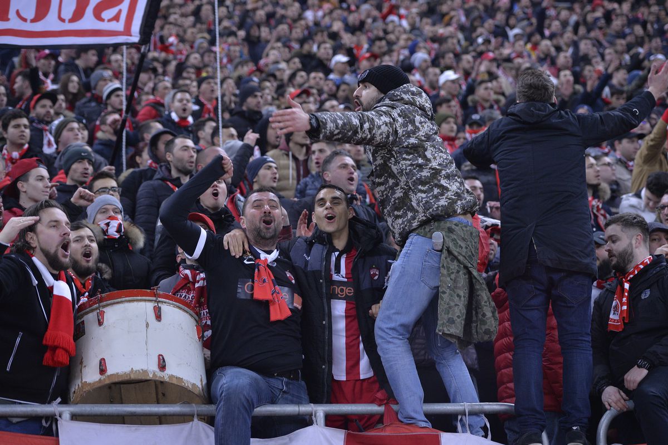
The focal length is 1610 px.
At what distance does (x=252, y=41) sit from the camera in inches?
1507

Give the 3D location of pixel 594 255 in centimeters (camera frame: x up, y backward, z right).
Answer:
(-23, -1114, 180)

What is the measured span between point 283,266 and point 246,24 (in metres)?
28.2

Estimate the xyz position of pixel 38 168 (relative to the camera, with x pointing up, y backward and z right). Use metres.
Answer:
(0.51, -15.33, -2.82)

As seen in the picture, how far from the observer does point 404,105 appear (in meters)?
10.6

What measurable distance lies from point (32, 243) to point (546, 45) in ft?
100

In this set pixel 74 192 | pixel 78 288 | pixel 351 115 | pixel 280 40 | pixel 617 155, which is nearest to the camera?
pixel 351 115

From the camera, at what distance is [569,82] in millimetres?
32062

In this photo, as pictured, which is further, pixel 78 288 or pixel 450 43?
pixel 450 43

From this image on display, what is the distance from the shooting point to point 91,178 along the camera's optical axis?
1661 cm

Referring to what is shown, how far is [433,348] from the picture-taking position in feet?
36.8

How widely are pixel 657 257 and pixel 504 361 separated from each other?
57.6 inches

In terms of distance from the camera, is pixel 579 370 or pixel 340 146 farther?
pixel 340 146

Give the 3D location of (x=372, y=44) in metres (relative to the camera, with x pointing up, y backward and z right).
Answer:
(4.32, -39.09, 0.93)

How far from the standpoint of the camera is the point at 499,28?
1722 inches

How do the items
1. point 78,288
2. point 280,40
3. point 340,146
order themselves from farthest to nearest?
point 280,40 > point 340,146 > point 78,288

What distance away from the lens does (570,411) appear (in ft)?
35.5

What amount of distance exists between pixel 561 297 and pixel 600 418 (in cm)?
214

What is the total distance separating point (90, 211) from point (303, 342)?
3471 millimetres

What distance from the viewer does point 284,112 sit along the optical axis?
9109 mm

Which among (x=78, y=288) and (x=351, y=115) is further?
(x=78, y=288)

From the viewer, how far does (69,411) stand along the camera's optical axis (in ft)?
32.7

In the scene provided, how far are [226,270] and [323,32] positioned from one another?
82.7ft
